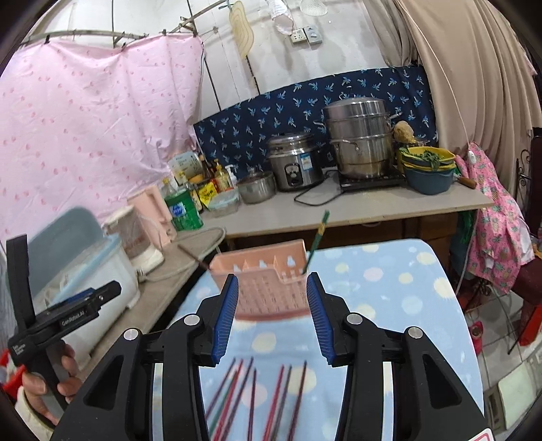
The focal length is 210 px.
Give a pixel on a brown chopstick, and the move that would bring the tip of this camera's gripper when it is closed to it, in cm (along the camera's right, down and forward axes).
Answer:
[194, 257], offset (-24.2, 5.6, 48.8)

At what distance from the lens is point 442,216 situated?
0.622 m

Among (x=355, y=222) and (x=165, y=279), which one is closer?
(x=165, y=279)

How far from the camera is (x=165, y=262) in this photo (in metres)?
0.652

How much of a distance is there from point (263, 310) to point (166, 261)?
432 mm

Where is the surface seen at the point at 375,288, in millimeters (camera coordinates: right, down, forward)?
(223, 130, 404)

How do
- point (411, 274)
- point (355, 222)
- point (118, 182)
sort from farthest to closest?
1. point (118, 182)
2. point (355, 222)
3. point (411, 274)

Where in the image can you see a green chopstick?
(317,239)

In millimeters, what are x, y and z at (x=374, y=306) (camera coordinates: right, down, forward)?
(203, 156, 364)

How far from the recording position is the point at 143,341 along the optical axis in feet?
0.206

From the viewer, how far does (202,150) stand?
128.6 cm

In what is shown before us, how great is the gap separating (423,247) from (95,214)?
3.564 feet

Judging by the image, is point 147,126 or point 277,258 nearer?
point 277,258

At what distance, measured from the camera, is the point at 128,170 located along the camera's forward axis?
2.460 feet

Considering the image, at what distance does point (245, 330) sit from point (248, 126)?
3.559 ft

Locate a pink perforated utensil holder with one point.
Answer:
(268,276)

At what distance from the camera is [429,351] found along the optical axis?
50 mm

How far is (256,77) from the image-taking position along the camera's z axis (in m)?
1.041

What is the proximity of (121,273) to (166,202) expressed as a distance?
0.437 meters

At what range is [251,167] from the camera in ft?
4.303
